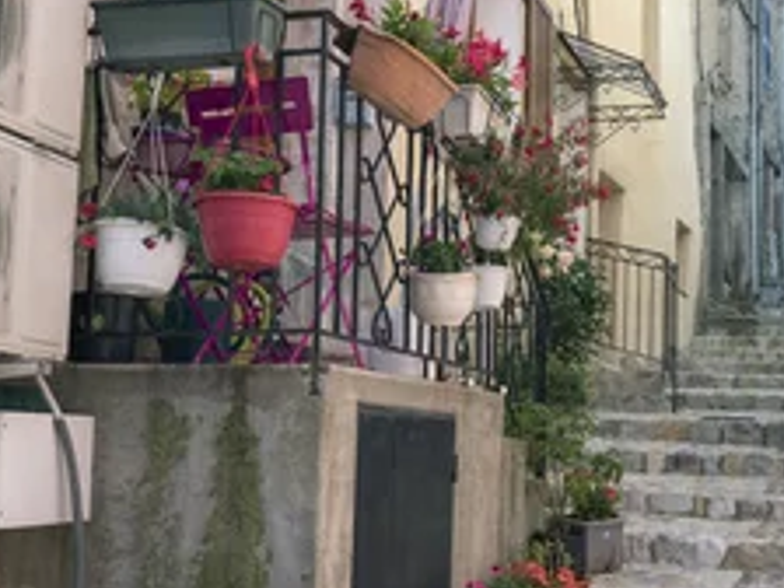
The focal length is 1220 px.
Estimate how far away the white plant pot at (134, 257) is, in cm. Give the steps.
Opposite edges: (94, 257), (185, 257)
Physical size ~ 25.4 cm
Size in pixels = 185 - 94 = 91 px
Distance from the camera = focal length * physical size / size in pixels = 1220 * 25.4 / 91 = 340.5 cm
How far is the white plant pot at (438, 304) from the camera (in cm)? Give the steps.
Opposite edges: (409, 297), (476, 297)
Physical size ~ 25.0 cm
Size in pixels = 476 - 409 = 67 px
Distance from the camera = focal length * physical size / size in pixels = 1220 * 25.0 / 67 = 455.2 cm
